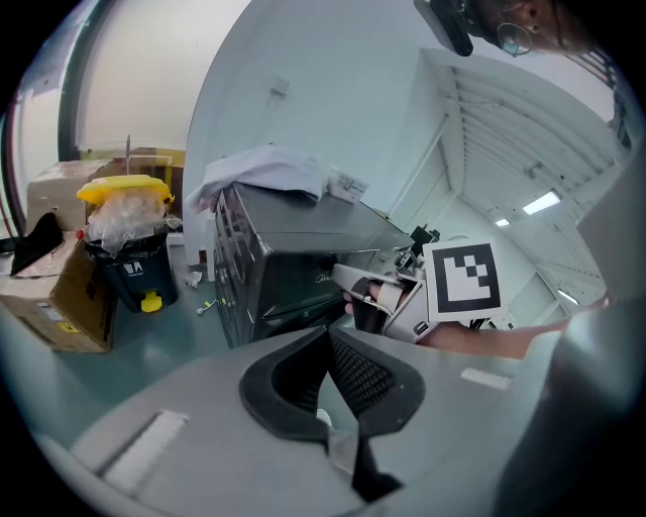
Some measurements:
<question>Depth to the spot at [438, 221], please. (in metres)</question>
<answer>The spot at [438, 221] sits about 4.310 m away.</answer>
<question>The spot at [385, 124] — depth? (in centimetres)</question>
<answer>Somewhere near 97.9 cm.</answer>
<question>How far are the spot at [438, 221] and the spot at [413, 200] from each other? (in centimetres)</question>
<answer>It comes to 267.6 cm.</answer>
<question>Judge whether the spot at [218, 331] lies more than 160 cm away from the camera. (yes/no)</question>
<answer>No.</answer>
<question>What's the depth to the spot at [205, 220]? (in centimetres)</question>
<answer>Around 78.8 cm.</answer>
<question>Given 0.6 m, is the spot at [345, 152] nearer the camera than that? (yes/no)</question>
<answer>No.</answer>
